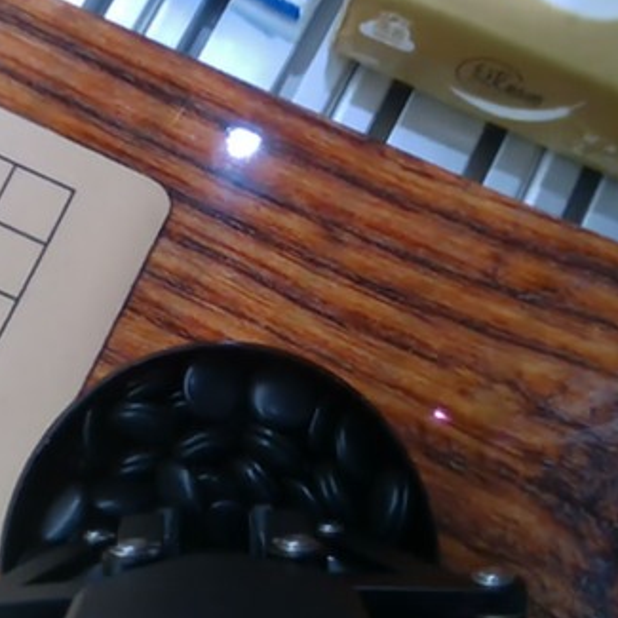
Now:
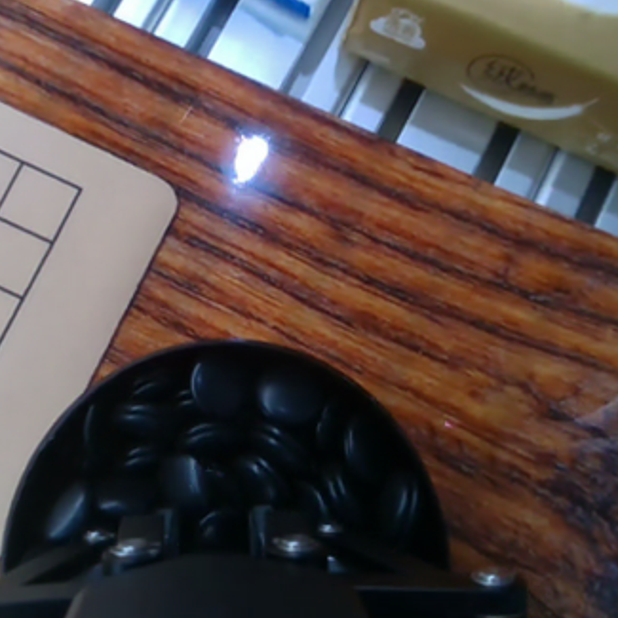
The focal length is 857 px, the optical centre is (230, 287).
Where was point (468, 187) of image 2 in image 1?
[457, 187]
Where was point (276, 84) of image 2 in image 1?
[267, 85]
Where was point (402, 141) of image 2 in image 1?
[392, 142]
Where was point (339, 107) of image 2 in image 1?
[329, 108]
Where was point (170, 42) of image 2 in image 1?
[161, 44]
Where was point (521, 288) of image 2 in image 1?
[510, 287]
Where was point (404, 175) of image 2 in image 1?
[394, 176]
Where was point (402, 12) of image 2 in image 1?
[391, 15]
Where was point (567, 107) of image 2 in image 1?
[554, 109]
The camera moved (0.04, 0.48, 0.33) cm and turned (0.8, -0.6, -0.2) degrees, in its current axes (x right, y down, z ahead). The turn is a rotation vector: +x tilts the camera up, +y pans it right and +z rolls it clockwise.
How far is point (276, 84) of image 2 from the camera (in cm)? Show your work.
In image 1: (267, 85)
Lens distortion: small
Corrected for the turn = (267, 85) rotated by (-0.8, 0.6, 0.2) degrees = (277, 98)
Disparity in y = 98 - 84 = 14 px
Pixels from centre = 98 - 287 = -189 px
Depth = (focal length × move down - pixels from centre × move ahead) / disparity = (857 × 0.48 - (-189) × 0.33) / 14 = (411.36 - (-62.37)) / 14 = 473.73 / 14 = 33.8 cm
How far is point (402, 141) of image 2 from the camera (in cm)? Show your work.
In image 1: (392, 142)
Lens distortion: small
Corrected for the turn = (392, 142) rotated by (-0.8, 0.6, 0.2) degrees = (401, 155)
Disparity in y = 155 - 141 = 14 px
Pixels from centre = 155 - 287 = -132 px
Depth = (focal length × move down - pixels from centre × move ahead) / disparity = (857 × 0.48 - (-132) × 0.33) / 14 = (411.36 - (-43.56)) / 14 = 454.92 / 14 = 32.5 cm
